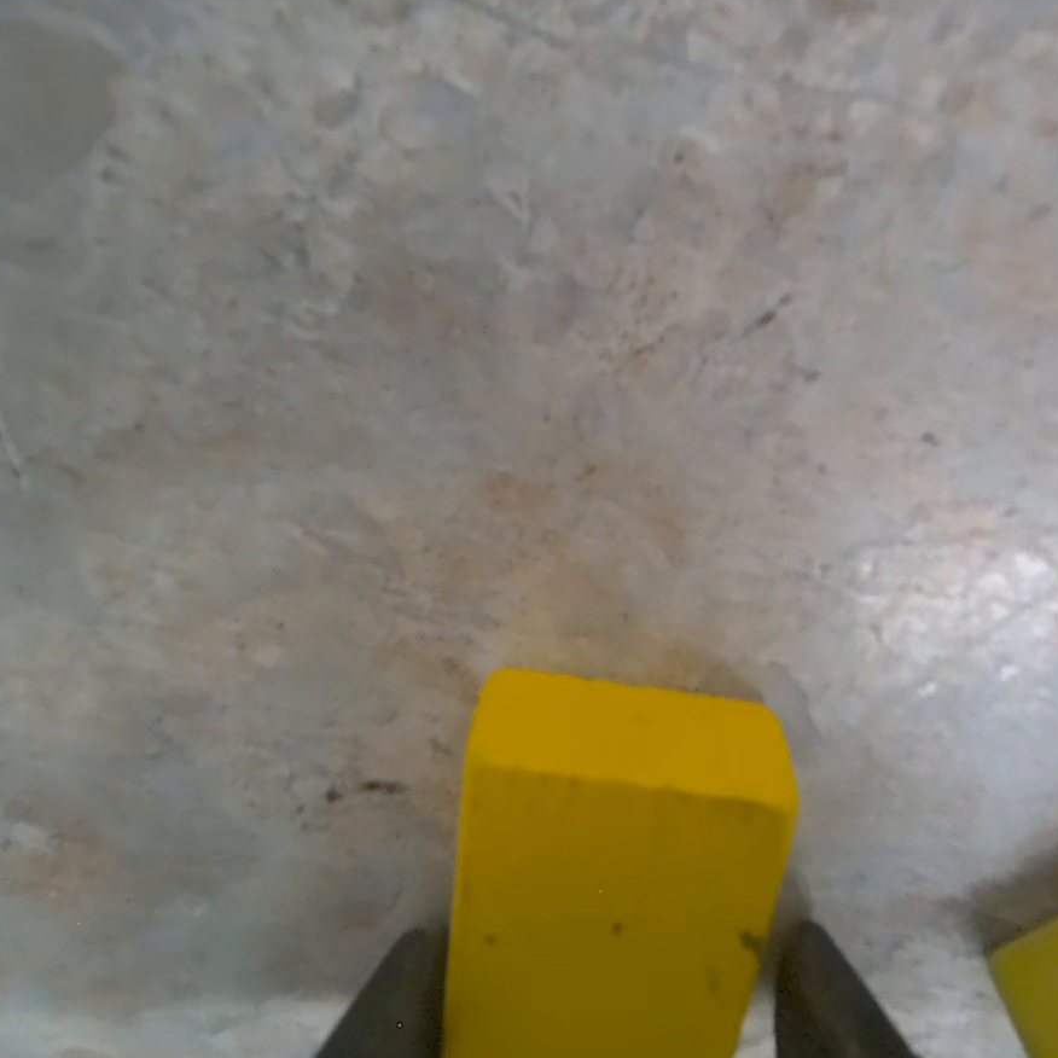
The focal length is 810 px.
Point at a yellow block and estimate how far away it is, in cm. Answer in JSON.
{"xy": [620, 836], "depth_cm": 6.9}
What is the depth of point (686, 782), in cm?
6.9
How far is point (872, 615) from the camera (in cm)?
7.6
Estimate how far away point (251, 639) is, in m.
0.079
